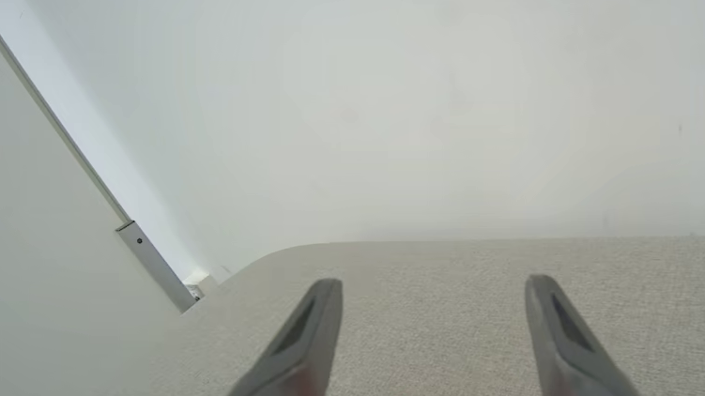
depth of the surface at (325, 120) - 0.734 metres
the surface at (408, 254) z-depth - 0.455 metres
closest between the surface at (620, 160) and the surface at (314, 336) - the surface at (314, 336)
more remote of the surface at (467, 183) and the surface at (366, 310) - the surface at (467, 183)
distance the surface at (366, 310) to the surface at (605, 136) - 0.320 metres
